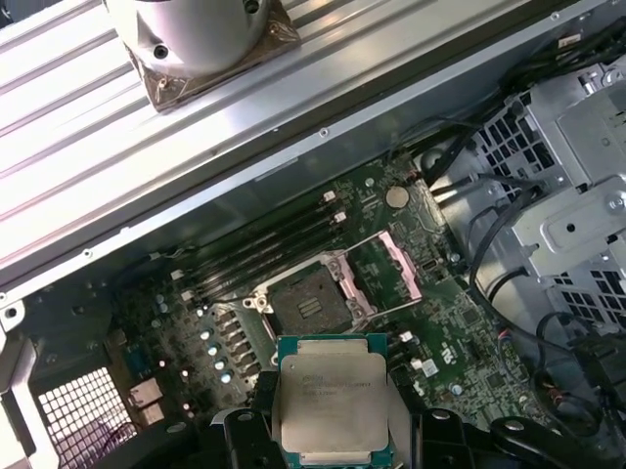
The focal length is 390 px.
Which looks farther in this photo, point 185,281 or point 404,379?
point 185,281

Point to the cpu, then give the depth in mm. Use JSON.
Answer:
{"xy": [332, 404], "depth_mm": 154}

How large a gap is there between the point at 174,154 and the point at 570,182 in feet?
1.100

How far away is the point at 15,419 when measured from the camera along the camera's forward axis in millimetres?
210

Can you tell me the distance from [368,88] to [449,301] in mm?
213

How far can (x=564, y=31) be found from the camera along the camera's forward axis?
0.812 feet

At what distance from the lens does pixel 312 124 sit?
202 mm

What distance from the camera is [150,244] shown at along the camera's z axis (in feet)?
0.906

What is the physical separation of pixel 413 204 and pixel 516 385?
0.181 m

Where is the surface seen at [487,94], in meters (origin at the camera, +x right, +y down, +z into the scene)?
(0.151, -0.124, 0.329)

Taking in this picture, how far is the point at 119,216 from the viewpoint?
7.87 inches

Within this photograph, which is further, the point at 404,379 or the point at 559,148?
the point at 559,148

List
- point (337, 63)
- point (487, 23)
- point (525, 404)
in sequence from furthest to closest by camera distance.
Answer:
point (337, 63), point (525, 404), point (487, 23)

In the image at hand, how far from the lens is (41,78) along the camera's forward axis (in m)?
0.388

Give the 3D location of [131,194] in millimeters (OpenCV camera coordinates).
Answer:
(-173, -43, 375)

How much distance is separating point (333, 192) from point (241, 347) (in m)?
0.155

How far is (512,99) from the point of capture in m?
0.288

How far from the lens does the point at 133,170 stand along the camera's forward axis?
378mm
